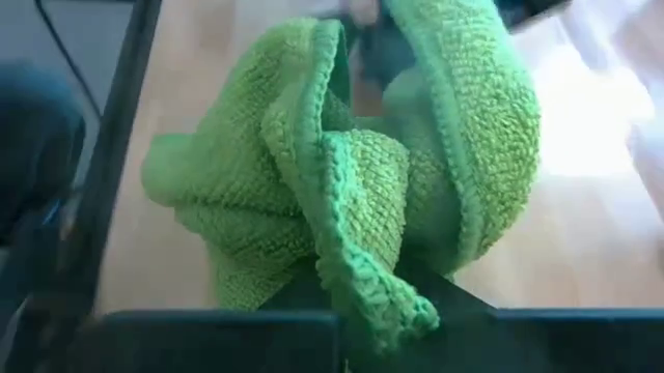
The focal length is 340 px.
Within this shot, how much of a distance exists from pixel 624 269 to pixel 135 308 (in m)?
0.316

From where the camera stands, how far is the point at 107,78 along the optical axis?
0.788 ft

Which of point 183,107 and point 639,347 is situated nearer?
point 639,347

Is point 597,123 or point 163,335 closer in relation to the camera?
point 163,335

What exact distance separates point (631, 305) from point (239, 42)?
34.0 centimetres

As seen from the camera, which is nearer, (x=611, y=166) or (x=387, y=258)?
(x=387, y=258)

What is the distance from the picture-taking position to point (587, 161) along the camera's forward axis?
271 mm

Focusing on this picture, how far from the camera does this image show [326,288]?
0.215 feet

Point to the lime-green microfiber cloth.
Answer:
(343,176)

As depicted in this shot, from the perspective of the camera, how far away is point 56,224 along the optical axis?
0.189 meters

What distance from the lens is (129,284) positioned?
187 mm

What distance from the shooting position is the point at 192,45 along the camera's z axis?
0.263 meters

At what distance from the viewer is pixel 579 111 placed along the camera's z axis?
0.960 ft

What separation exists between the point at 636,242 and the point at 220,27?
0.359 m

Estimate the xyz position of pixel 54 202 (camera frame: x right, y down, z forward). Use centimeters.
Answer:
(-15.8, 0.9, 19.1)

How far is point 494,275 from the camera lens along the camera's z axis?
0.220 metres

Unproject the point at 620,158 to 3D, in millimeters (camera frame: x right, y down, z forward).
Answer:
(240, -24, 277)

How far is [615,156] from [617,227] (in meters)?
0.066
